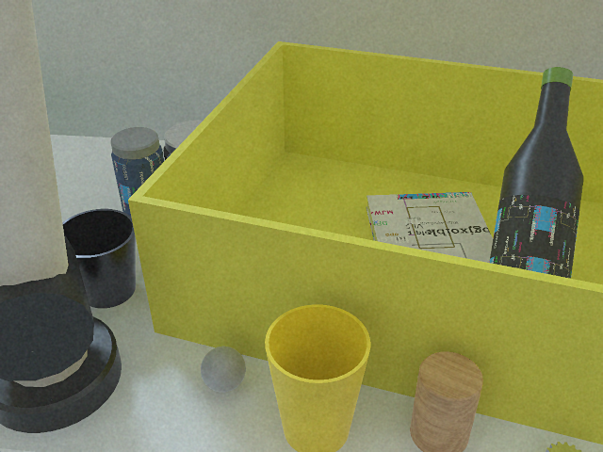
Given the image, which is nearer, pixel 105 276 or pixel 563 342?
pixel 563 342

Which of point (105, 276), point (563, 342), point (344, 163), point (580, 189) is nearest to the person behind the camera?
point (563, 342)

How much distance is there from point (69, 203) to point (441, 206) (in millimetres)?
494

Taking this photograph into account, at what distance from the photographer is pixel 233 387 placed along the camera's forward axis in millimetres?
606

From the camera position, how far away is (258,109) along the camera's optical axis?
83.5cm

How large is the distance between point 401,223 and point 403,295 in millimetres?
264

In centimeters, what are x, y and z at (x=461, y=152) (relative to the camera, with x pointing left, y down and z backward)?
(-21.8, -10.1, -88.6)

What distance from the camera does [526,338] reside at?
53.1 centimetres

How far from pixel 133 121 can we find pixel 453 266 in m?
0.805

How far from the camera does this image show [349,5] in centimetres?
99.6

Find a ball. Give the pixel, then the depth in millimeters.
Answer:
(222,369), 596 millimeters

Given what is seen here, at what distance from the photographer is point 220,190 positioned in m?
0.761

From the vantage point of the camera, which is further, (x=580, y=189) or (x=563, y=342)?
(x=580, y=189)

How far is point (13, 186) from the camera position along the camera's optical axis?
1.537 ft

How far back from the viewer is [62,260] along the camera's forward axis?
541 millimetres

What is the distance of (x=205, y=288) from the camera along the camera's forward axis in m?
0.619

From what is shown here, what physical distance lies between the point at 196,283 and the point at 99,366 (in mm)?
117

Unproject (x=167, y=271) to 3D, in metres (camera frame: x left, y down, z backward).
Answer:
(0.129, 0.044, -0.623)
